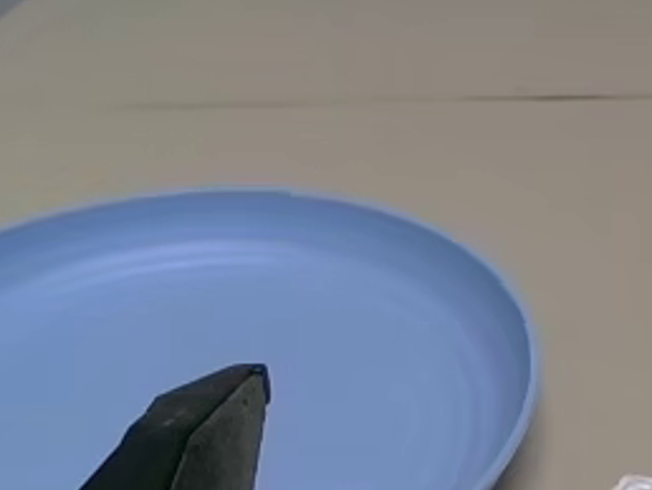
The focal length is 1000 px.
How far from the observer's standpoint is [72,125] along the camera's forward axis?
1.597 feet

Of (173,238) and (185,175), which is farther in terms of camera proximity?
(185,175)

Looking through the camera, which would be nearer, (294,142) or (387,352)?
(387,352)

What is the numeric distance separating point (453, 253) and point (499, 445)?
0.083 meters

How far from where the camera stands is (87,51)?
595 millimetres

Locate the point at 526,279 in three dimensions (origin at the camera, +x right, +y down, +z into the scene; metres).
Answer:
(0.068, 0.011, 0.330)

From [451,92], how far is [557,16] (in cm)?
14.7

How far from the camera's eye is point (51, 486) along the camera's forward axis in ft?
0.823

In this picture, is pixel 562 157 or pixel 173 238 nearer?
pixel 173 238

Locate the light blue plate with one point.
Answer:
(127, 395)

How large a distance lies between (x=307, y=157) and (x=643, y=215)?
0.482ft

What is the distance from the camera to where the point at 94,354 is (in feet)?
0.983

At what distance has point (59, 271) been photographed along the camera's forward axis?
1.085 feet

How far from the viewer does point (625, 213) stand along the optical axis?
0.365 m

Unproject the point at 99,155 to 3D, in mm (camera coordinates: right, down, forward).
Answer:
(-97, -39, 453)

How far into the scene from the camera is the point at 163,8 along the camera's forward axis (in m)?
0.667

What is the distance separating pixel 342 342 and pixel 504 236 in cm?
9.5

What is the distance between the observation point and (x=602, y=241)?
34.9cm
